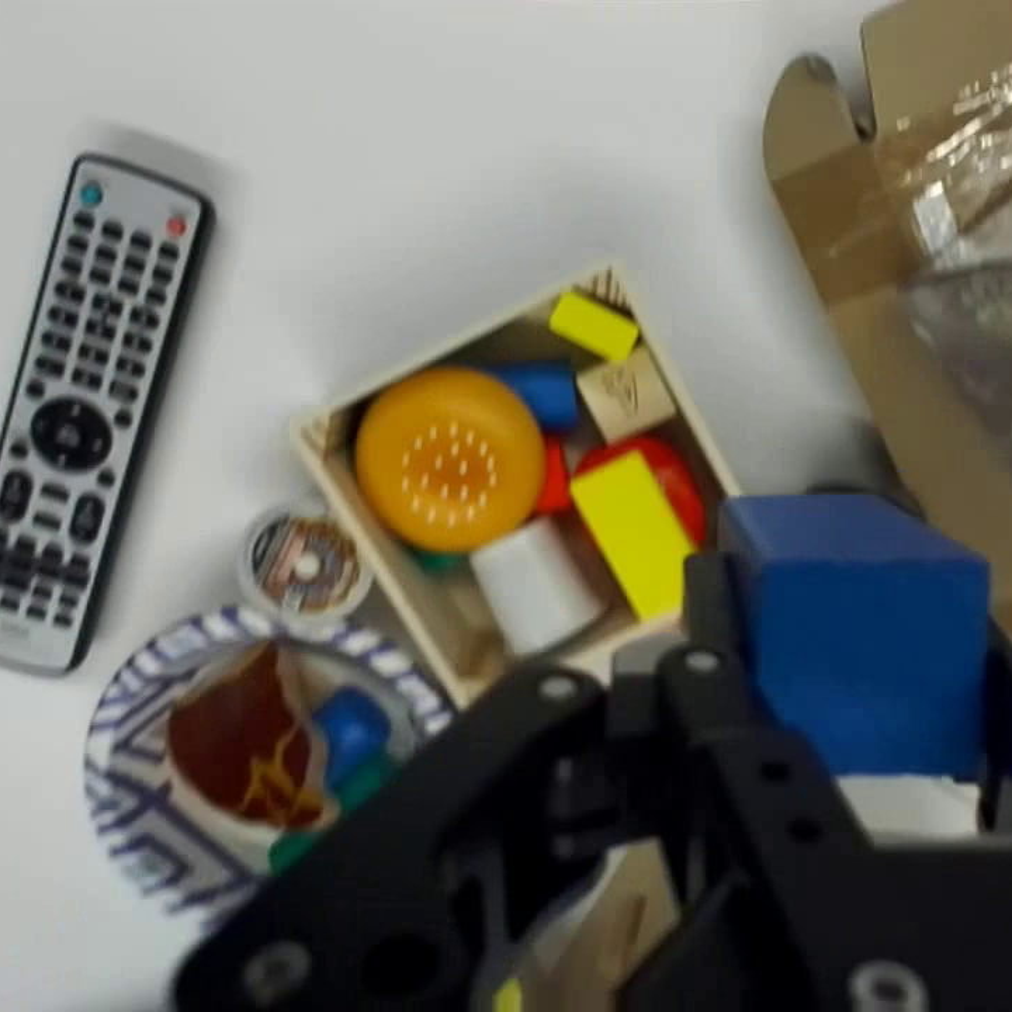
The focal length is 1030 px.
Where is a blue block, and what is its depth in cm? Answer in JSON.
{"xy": [860, 588], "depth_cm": 13.4}
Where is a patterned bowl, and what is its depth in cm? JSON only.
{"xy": [186, 852], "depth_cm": 42.8}
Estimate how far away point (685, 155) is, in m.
0.39
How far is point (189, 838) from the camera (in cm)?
43.1
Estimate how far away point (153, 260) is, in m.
0.37
